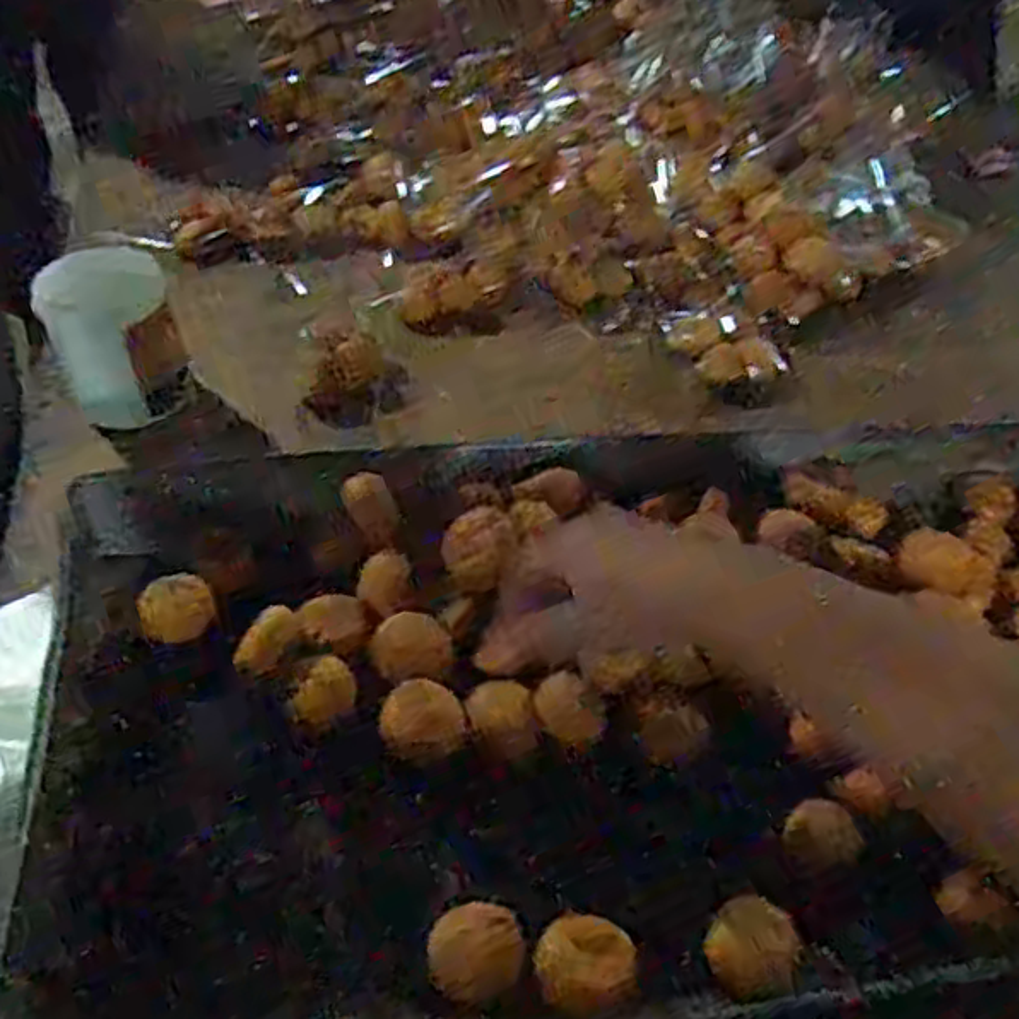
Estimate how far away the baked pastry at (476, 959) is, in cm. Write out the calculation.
Opposite edges: (476, 900), (476, 1004)
True size ≈ 5.2 cm
Apparent size = 1004 - 900 = 104 px
Focal length ≈ 1030 px
Distance from the camera = focal length · true size / apparent size = 1030 · 5.2 / 104 = 51.5 cm
